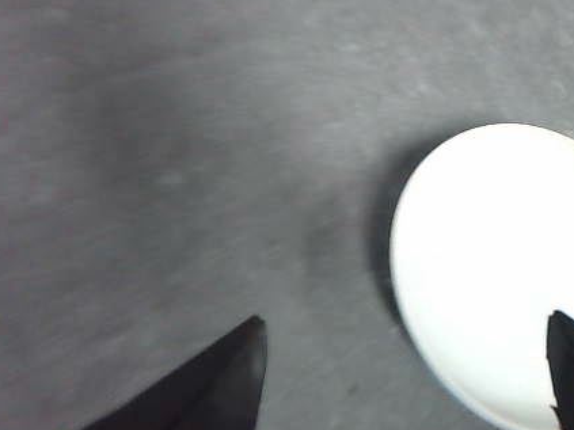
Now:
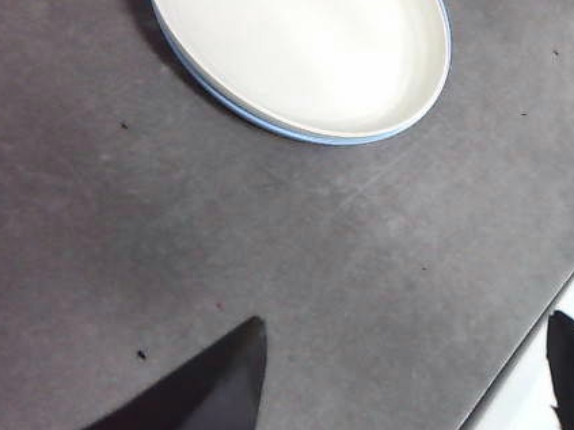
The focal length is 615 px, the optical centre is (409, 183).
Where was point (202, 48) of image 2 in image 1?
[431, 312]
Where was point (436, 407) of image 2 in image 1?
out of view
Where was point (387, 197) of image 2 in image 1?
out of view
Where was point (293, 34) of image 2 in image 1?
[517, 292]
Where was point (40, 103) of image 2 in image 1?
[289, 364]
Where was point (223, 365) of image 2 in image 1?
on the gripper
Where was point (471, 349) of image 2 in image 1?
out of view
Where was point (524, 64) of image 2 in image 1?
out of view
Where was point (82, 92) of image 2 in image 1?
[324, 353]
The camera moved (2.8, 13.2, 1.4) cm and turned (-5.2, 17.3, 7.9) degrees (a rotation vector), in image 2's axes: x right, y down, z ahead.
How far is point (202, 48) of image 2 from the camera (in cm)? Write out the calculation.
Match in image 1: (431, 312)
Lens distortion: small
With the camera's turn undone = (431, 312) rotated by (5.2, -17.3, -7.9) degrees = (257, 266)
Shift in y = 266 - 48 = 218 px
Pixels from centre = 266 - 183 = 83 px
Depth = (focal length * move down - pixels from centre * move ahead) / shift = (615 * 13.2 - 83 * 1.4) / 218 = (8118 - 116.2) / 218 = 8001.8 / 218 = 36.7 cm
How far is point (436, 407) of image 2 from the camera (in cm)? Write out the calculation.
Match in image 1: out of view, so can't triangulate
Estimated depth ≈ 36.2 cm
